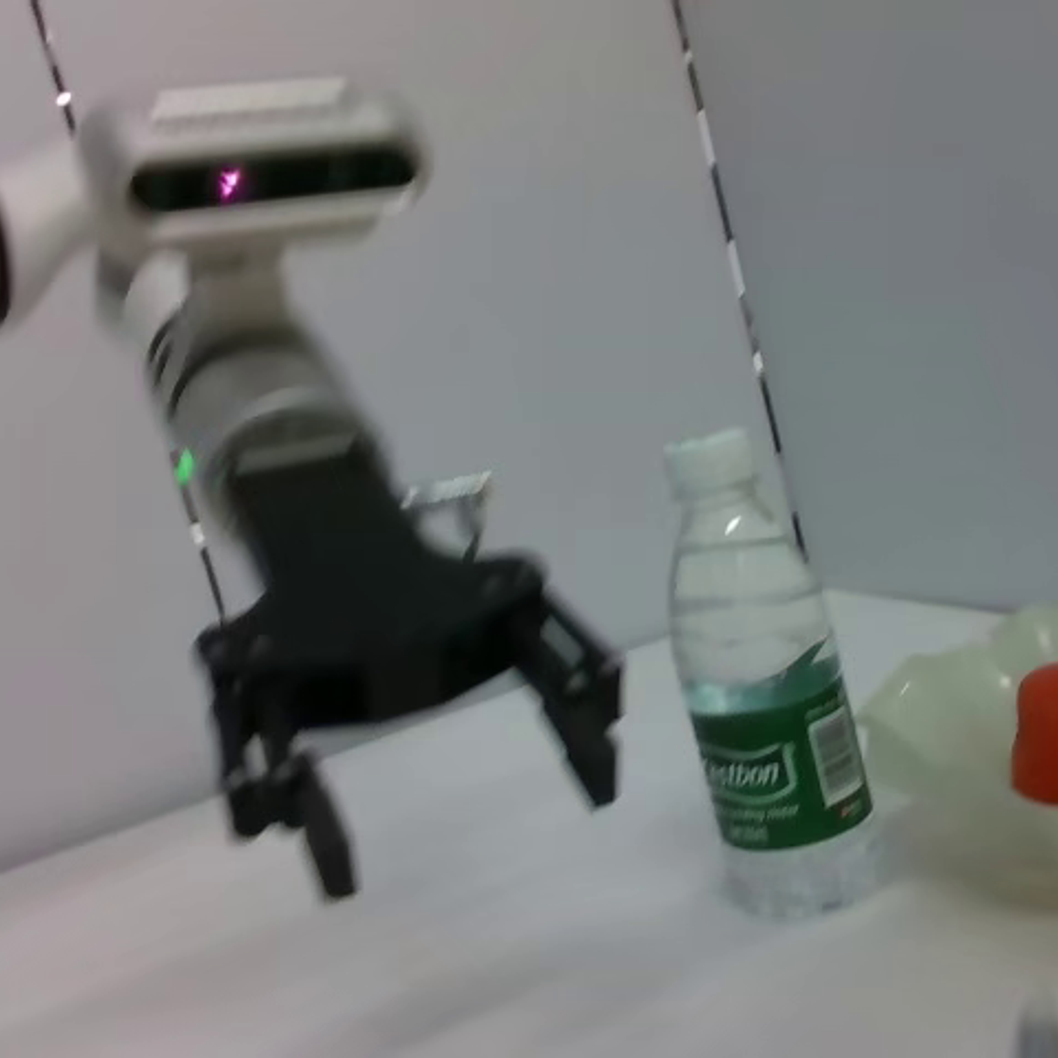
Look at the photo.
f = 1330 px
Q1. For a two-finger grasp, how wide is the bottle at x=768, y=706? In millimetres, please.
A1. About 58 millimetres

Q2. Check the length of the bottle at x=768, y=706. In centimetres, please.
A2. About 17.5 centimetres

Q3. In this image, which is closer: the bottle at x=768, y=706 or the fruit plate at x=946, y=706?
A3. The bottle

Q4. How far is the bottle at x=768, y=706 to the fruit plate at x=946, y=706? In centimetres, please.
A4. About 11.8 centimetres

